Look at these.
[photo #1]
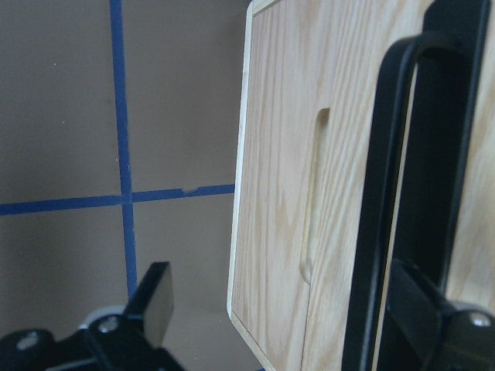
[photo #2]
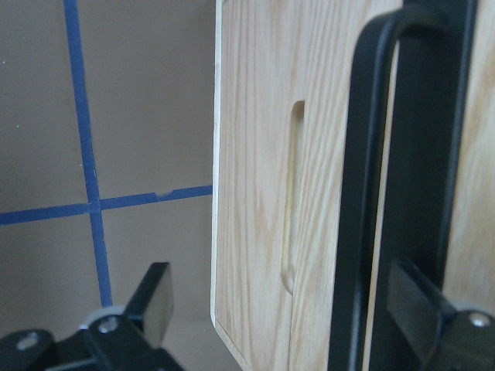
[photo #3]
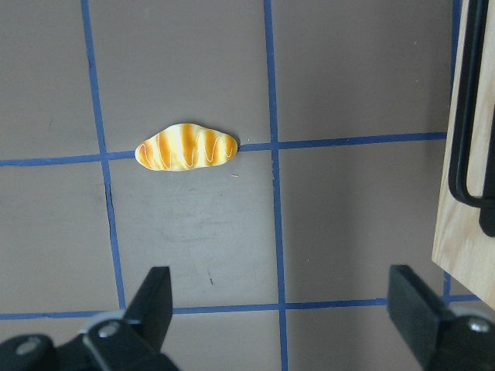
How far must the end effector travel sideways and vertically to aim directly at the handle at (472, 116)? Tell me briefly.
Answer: Jog 13.7cm right and 6.5cm up.
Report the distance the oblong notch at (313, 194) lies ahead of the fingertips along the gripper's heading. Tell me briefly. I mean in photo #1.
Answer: 9.8cm from the fingertips.
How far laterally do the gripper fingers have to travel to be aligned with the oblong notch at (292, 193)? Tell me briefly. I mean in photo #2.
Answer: Around 1.2cm right.
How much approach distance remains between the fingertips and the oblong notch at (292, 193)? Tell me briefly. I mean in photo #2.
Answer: Close to 7.8cm.
